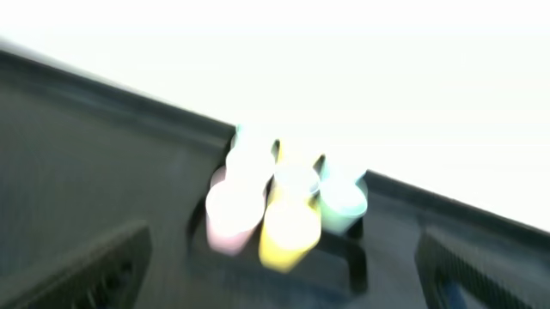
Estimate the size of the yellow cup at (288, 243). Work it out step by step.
Physical size ≈ 9.5 cm
Opposite edges: (284, 272), (296, 203)
Apparent size = √((296 − 284)² + (272 − 203)²) = 70 px
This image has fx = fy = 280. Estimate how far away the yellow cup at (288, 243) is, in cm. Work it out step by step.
Distance from the camera = focal length × physical size ÷ apparent size = 280 × 9.5 ÷ 70 = 38.0 cm
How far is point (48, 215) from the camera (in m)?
0.37
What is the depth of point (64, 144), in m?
0.47
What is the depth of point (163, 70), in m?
0.52
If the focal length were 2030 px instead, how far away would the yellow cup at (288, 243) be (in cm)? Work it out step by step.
Distance from the camera = focal length × physical size ÷ apparent size = 2030 × 9.5 ÷ 70 = 275.5 cm
